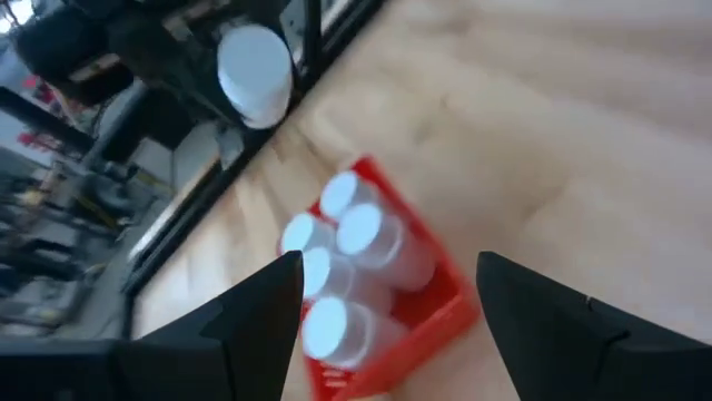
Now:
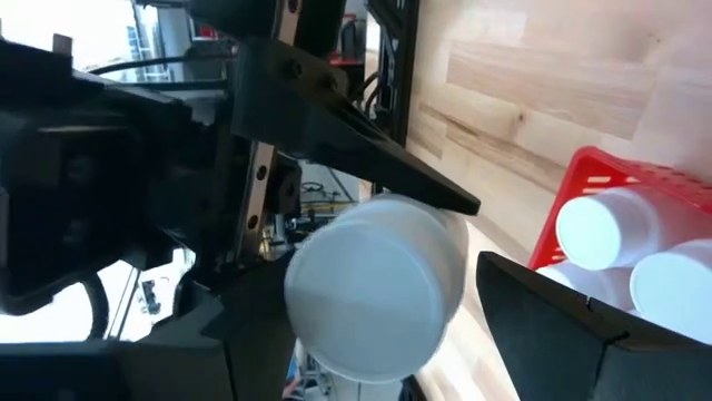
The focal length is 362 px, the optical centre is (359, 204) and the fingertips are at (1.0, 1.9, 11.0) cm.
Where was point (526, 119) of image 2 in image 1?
[350, 155]
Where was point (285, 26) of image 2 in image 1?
out of view
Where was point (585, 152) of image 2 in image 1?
[366, 157]
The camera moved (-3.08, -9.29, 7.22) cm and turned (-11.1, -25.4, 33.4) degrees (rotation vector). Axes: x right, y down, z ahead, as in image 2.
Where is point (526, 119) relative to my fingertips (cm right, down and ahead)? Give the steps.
Same point in image 1: (350, 155)
Lens distortion: small
With the camera's turn undone = (350, 155) rotated by (11.1, 25.4, -33.4) degrees = (461, 43)
Parallax in y = 43 - 119 = -76 px
Pixels from centre = 43 - 204 = -161 px
Depth = (focal length * move down - pixels from centre * move ahead) / parallax = (362 * (-9.29) - (-161) * 7.22) / (-76) = (-3362.98 - (-1162.42)) / (-76) = -2200.56 / (-76) = 29.0 cm
Right of the camera ~ 13.5 cm
Down from the camera ~ -6.8 cm
Offset = (right, down, depth) - fingertips = (13.5, -6.8, 29.0) - (1.0, 1.9, 11.0) = (12.5, -8.7, 18.0) cm
If I closed now, would that point be between the fingertips? no
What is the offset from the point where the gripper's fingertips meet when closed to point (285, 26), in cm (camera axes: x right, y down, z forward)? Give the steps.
Same point in image 1: out of view, so can't triangulate
Depth ~ 11.8 cm
Right of the camera = (x - centre x) * depth / focal length = (285 - 359) * 11.8 / 362 = -2.4 cm
Down from the camera = (y - centre y) * depth / focal length = (26 - 204) * 11.8 / 362 = -5.8 cm
Offset = (right, down, depth) - fingertips = (-2.4, -5.8, 11.8) - (1.0, 1.9, 11.0) = (-3.4, -7.7, 0.8) cm
If I closed now, would that point be between the fingertips? no
